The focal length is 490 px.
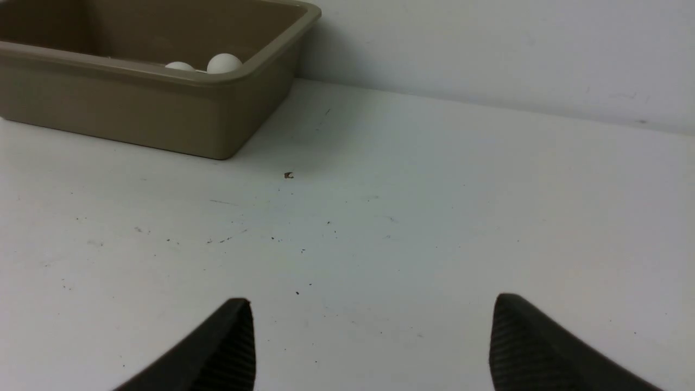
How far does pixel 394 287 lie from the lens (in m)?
0.336

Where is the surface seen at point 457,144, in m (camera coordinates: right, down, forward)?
(0.100, -0.060, 0.495)

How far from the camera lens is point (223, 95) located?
391mm

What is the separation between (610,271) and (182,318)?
0.296 m

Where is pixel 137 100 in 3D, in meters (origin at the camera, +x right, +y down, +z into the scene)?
(-0.183, -0.086, 0.411)

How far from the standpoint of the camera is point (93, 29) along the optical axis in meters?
0.599

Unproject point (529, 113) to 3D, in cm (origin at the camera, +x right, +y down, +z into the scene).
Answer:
(19.3, -10.3, 55.7)

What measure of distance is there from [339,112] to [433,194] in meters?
0.173

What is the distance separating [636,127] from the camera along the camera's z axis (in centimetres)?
56.4

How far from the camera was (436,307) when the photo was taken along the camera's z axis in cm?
32.4

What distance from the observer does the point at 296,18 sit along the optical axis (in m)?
0.538

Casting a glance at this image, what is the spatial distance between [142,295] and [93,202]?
0.120 m

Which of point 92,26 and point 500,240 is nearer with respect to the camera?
point 500,240

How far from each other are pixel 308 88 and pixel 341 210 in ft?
0.795

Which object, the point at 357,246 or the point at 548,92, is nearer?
the point at 357,246

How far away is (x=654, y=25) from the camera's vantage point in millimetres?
496

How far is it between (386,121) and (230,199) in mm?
201

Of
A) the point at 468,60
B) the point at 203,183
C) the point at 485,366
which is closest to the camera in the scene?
the point at 485,366

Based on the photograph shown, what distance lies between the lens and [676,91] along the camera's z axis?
530mm

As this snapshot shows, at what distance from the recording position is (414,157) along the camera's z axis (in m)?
0.474

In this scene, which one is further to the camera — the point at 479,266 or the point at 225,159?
the point at 225,159

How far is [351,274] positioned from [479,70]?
0.332 meters

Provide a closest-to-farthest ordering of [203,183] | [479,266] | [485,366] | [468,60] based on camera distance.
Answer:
[485,366] → [479,266] → [203,183] → [468,60]
